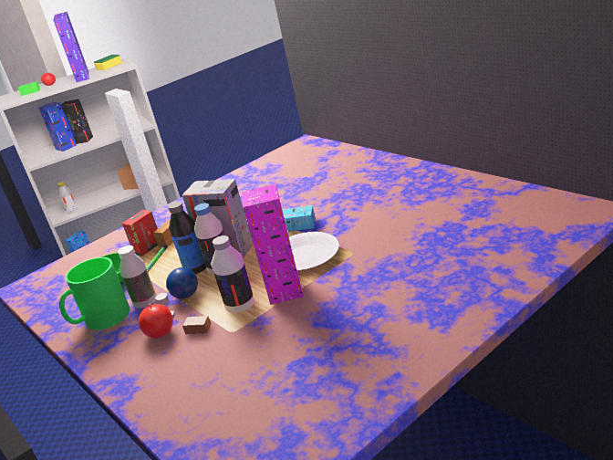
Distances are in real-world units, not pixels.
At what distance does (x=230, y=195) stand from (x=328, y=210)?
0.895 feet

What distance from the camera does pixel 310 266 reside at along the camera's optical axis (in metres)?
1.334

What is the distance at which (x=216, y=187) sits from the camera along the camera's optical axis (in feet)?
4.583

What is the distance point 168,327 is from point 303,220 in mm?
413

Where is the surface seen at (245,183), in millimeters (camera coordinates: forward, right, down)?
(1801, -164, -125)

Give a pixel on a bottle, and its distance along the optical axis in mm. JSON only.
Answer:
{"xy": [185, 238], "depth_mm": 1387}

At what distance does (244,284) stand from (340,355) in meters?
0.253

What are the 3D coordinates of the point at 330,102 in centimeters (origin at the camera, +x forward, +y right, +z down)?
(188.0, 6.8, -35.9)

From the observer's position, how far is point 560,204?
54.12 inches

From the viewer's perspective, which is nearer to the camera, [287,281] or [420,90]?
[287,281]

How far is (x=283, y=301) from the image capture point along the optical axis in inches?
49.90

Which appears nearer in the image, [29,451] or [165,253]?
[29,451]

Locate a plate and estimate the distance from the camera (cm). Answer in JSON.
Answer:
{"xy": [313, 248], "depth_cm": 141.3}

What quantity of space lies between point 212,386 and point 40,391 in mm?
1633

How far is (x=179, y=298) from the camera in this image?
4.379ft

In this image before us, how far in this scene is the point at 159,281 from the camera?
143.2cm

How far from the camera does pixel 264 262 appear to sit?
1224mm

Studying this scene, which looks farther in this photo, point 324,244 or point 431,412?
point 431,412

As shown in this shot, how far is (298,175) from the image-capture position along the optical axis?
177.7 cm
